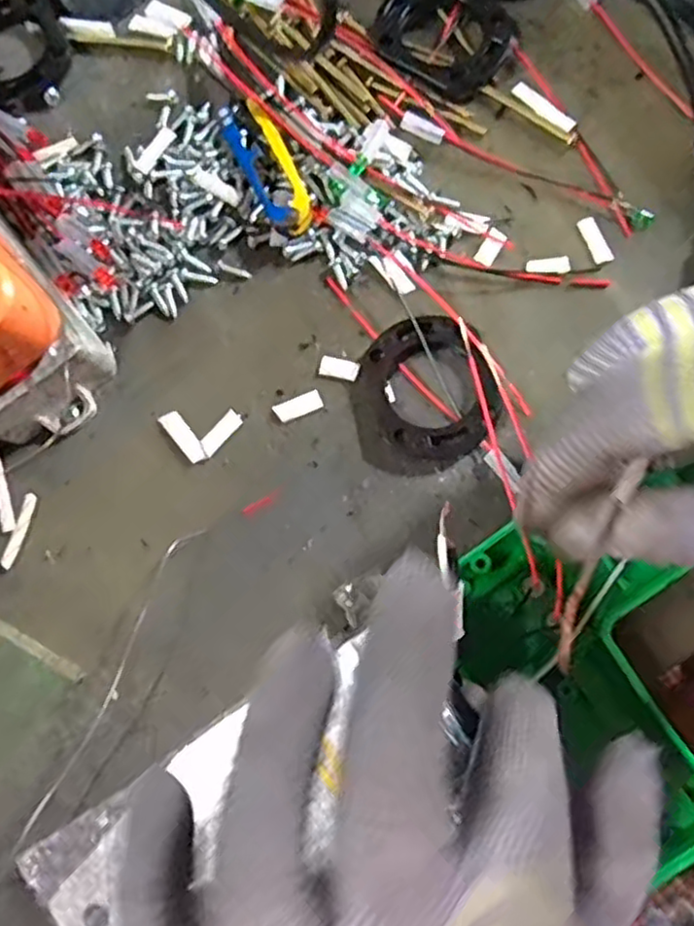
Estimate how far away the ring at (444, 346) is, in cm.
27.4
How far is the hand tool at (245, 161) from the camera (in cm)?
28.8
